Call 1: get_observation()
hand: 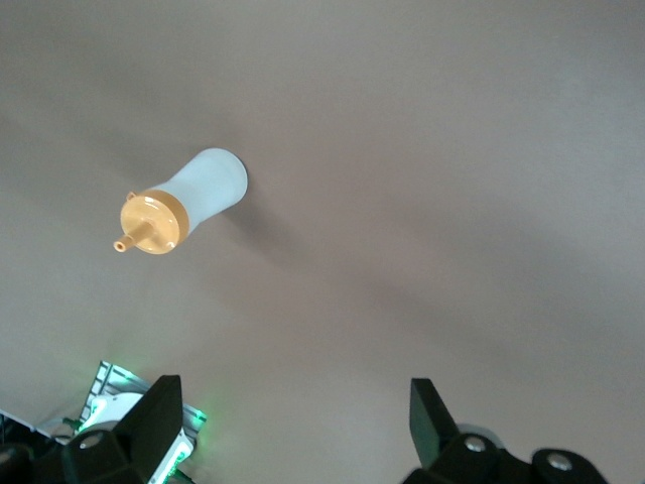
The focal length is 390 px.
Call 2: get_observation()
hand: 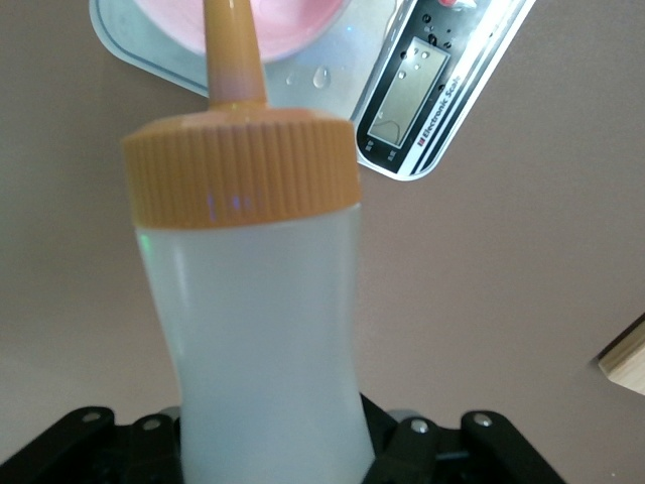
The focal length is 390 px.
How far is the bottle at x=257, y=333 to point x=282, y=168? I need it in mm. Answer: 35 mm
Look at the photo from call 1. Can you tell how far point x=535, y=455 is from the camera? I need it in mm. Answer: 98 mm
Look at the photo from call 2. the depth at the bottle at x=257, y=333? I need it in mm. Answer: 82 mm
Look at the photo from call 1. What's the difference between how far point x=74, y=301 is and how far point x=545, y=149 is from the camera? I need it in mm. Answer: 194 mm
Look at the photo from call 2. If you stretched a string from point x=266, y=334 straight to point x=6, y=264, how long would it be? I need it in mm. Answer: 357 mm
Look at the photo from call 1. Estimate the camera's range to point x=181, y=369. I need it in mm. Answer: 613 mm
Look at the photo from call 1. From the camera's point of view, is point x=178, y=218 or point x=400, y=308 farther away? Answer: point x=400, y=308
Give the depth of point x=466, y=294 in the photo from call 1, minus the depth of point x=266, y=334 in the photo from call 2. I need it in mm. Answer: 394 mm
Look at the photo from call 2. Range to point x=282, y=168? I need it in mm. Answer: 78 mm
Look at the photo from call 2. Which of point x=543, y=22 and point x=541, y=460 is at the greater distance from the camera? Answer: point x=543, y=22
